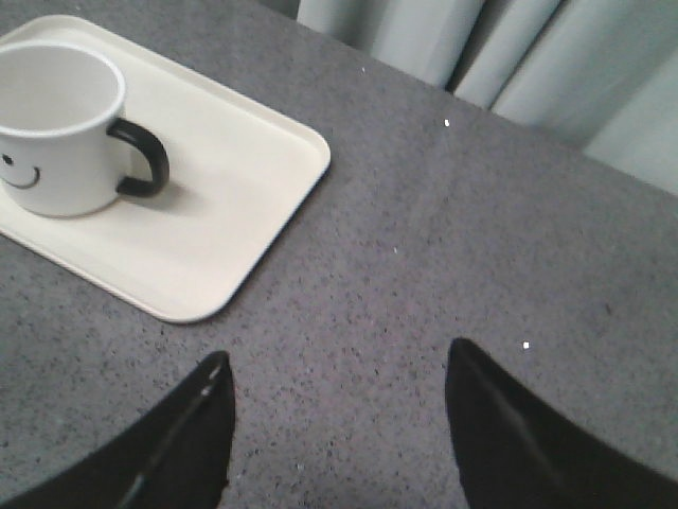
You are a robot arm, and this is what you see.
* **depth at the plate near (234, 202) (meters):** 0.41
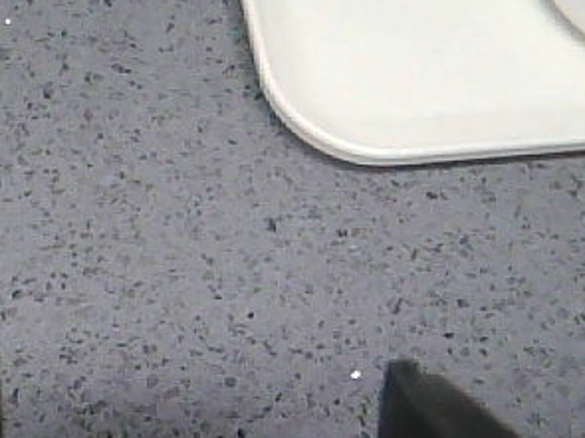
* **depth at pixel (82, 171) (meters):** 0.26
